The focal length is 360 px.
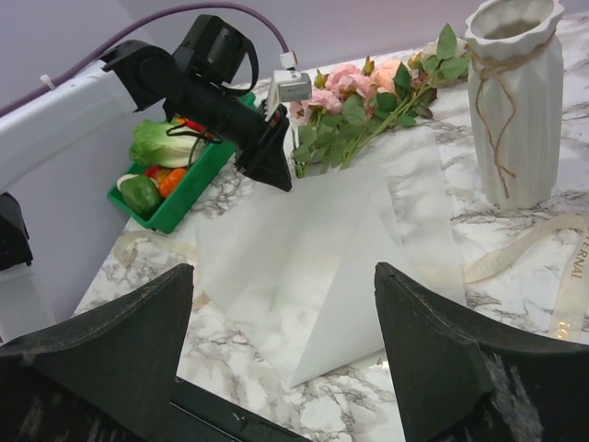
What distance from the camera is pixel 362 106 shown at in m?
0.634

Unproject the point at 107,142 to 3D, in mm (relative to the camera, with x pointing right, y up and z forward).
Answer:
(-456, 194, 861)

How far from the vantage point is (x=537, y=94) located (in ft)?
1.026

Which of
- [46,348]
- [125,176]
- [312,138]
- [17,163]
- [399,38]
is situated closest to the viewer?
[46,348]

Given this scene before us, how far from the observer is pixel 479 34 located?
319 millimetres

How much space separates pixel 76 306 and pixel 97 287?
0.270 ft

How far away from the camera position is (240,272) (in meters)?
0.617

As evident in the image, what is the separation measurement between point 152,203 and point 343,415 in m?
0.550

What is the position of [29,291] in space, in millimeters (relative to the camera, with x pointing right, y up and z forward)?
(-322, -82, 430)

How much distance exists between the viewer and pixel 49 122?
0.366 m

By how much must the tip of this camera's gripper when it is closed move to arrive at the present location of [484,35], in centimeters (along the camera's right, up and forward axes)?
(17.7, 19.0, 17.5)

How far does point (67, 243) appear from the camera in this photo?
80.4cm

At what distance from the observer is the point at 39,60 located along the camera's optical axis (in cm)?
73.9

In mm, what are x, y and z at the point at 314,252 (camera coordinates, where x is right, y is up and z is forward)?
(27, -46, 565)

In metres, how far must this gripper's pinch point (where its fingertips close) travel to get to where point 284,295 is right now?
0.411

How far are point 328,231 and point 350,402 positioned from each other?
0.819ft

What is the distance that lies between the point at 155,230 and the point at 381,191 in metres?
0.510

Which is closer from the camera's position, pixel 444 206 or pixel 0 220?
pixel 0 220

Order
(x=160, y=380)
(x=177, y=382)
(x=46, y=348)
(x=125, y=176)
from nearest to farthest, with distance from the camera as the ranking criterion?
(x=46, y=348) → (x=160, y=380) → (x=177, y=382) → (x=125, y=176)

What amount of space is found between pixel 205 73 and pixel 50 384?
1.449ft

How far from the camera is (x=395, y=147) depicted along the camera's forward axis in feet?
1.970

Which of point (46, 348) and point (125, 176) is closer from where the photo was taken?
point (46, 348)

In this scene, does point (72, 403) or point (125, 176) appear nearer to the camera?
point (72, 403)

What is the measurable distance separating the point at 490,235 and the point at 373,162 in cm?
22.6

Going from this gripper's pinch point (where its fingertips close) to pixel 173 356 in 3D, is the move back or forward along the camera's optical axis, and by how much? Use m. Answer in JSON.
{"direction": "back", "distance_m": 0.026}

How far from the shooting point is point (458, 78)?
610mm

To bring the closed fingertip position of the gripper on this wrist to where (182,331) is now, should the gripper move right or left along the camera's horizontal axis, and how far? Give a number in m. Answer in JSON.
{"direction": "left", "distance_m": 0.036}
